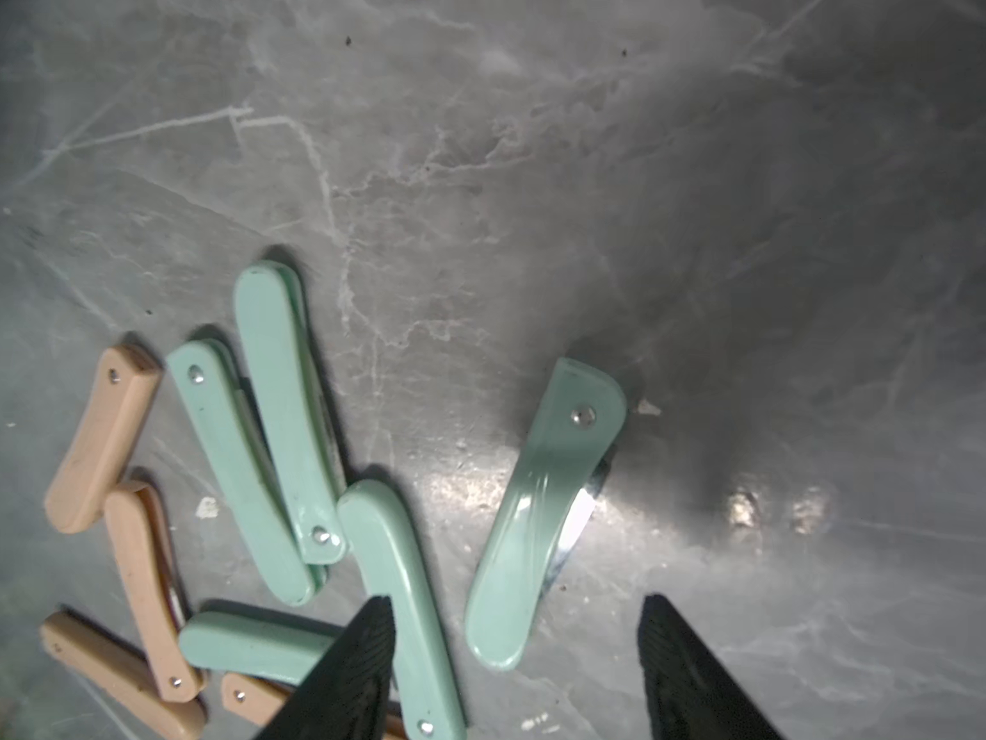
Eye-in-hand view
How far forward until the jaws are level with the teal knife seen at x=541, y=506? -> Approximately 3.4 centimetres.
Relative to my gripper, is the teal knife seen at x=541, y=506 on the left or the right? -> Easy: right.
